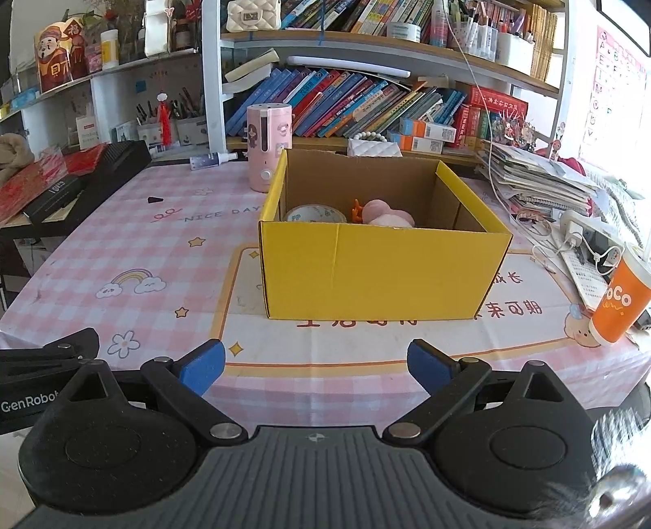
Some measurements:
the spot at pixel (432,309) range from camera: 31.2 centimetres
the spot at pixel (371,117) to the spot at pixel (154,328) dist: 71.9 centimetres
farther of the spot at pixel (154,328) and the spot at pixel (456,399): the spot at pixel (154,328)
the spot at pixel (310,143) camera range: 73.6 centimetres
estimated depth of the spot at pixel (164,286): 35.4 centimetres
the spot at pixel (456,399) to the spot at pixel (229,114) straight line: 85.3 centimetres
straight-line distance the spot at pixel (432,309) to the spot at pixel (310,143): 57.9 centimetres
